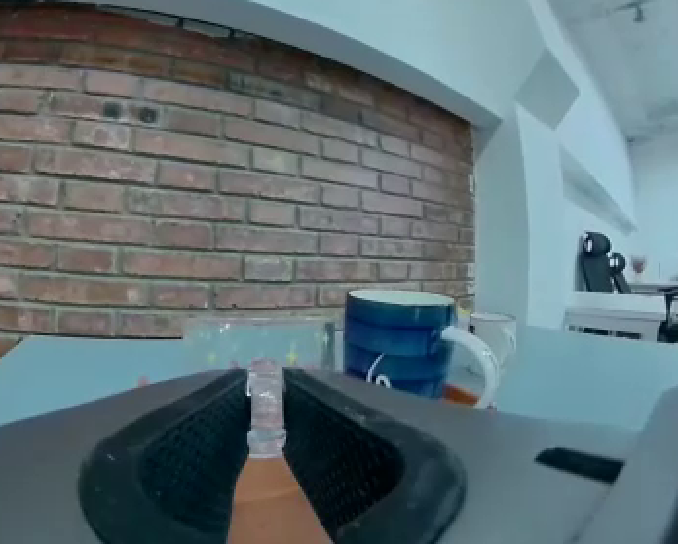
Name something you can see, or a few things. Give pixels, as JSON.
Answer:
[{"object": "tray", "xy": [271, 515]}]

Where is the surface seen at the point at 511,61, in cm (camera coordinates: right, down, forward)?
(64.9, -69.2, 85.8)

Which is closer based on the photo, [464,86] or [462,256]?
[464,86]

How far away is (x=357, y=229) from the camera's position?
732 mm

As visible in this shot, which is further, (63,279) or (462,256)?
(462,256)

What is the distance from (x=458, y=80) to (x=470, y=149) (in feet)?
1.041

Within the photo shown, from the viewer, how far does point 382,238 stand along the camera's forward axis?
782mm

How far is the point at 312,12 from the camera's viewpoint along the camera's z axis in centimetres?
47.4

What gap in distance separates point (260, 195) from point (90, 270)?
0.363 metres

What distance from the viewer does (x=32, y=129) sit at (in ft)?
0.981

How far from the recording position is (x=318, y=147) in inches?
25.74

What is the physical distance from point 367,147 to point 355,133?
4.8 centimetres

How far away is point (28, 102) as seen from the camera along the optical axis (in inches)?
11.16

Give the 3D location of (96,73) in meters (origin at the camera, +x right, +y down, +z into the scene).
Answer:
(-0.441, -0.376, 0.352)

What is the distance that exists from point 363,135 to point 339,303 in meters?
0.431

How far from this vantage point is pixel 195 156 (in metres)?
0.491

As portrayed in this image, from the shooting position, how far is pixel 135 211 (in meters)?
0.435

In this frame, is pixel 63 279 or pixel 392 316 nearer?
pixel 392 316
